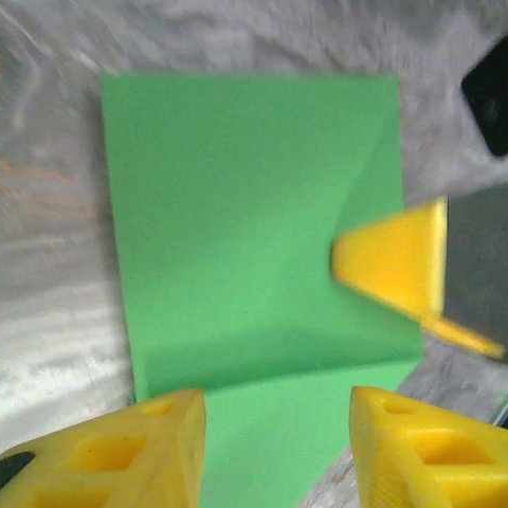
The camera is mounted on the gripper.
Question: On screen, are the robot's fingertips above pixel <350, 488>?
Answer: Yes.

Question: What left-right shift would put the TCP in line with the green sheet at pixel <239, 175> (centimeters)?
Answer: Seen from the wrist camera, the green sheet at pixel <239, 175> is offset from the fingertips by 1.2 cm to the left.

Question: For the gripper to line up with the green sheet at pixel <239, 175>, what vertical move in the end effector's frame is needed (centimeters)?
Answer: Aligning the fingers with the green sheet at pixel <239, 175>, as seen in the wrist camera, takes a vertical move of 3.6 cm up.

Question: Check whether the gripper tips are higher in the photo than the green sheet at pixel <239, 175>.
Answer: No.

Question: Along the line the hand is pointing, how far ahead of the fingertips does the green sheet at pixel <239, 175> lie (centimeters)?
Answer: Depth-wise, along the approach, the green sheet at pixel <239, 175> lies in front of the fingers by 6.8 cm.

